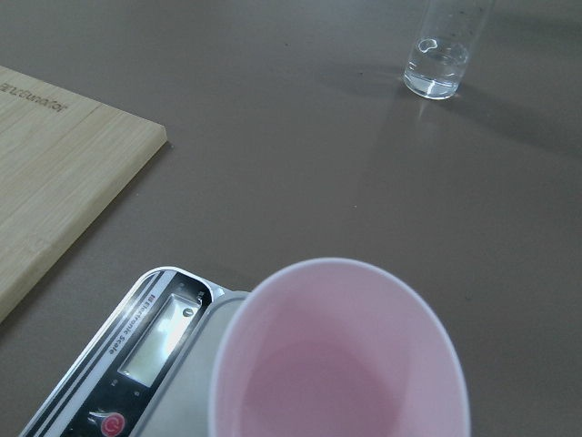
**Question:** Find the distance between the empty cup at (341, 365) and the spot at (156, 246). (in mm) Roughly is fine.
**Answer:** 184 mm

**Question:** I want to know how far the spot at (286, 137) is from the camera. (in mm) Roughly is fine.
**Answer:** 394 mm

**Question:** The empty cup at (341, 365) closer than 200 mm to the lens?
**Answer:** yep

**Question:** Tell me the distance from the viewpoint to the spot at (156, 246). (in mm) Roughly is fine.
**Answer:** 308 mm

